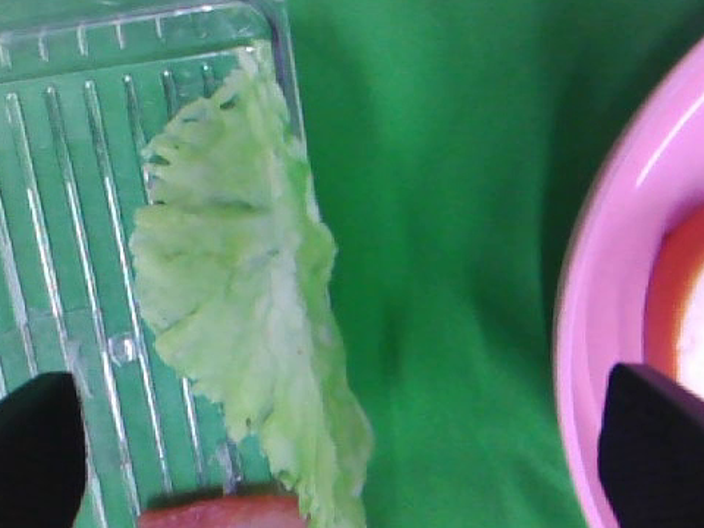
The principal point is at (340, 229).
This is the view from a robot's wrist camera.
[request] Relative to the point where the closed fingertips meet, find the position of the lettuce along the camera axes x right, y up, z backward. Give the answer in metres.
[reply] (-0.028, 0.026, -0.071)
